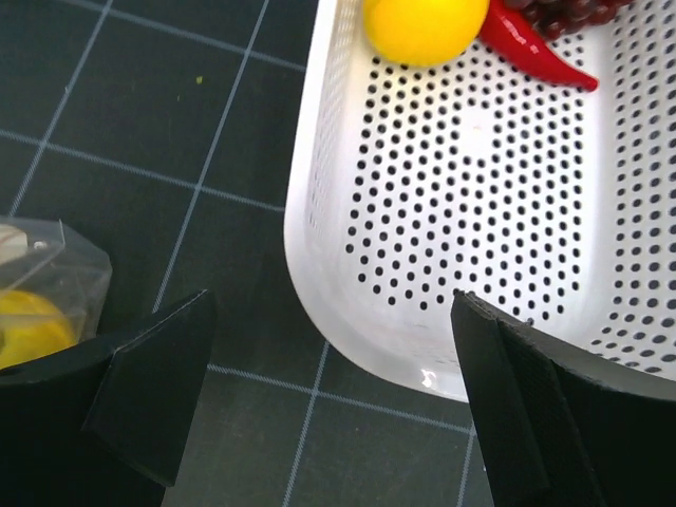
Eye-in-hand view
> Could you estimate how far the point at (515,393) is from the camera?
98 millimeters or so.
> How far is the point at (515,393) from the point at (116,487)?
91 millimeters or so.
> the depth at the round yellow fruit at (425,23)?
Maybe 254 millimeters.
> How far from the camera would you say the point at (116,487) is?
Approximately 86 millimeters.
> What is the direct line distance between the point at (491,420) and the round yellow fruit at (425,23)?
Roughly 235 millimeters.
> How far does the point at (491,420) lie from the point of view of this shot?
Somewhere near 112 millimeters.
